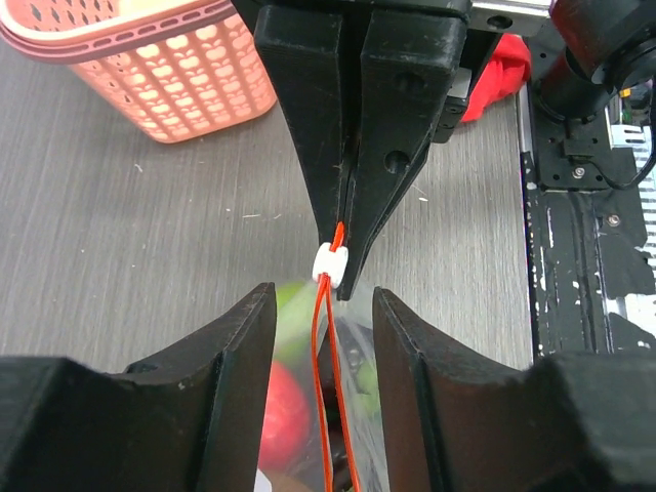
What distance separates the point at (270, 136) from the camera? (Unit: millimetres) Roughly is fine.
424 millimeters
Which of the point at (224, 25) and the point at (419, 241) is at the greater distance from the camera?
The point at (419, 241)
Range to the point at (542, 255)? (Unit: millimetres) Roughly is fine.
374 millimeters
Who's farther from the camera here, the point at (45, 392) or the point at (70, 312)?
The point at (70, 312)
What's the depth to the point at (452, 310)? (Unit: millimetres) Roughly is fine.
366 millimeters
